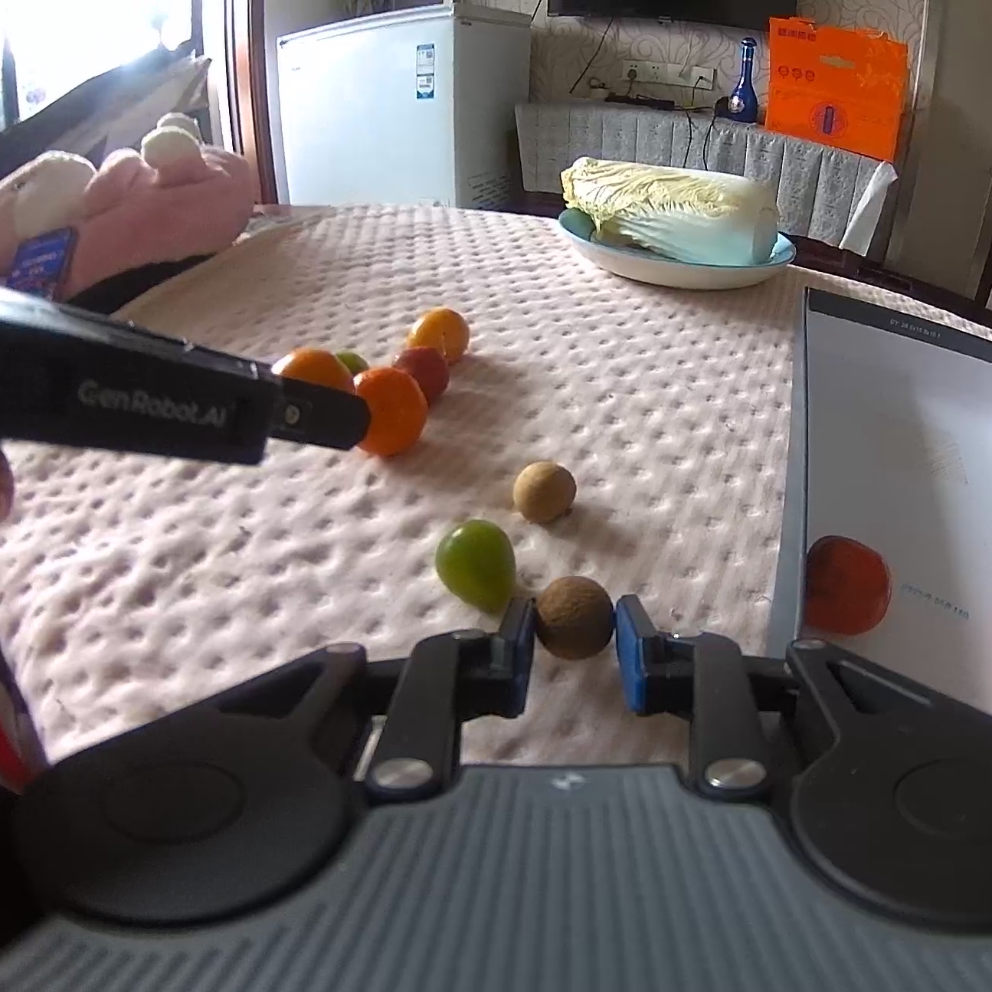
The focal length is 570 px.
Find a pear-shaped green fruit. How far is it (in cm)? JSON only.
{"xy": [478, 565], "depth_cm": 17.8}
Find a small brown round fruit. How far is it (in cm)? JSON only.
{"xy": [574, 617], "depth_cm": 13.4}
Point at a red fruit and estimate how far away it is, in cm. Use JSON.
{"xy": [847, 584], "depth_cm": 16.4}
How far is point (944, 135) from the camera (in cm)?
137.8
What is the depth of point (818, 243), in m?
1.51
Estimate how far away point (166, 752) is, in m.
0.05
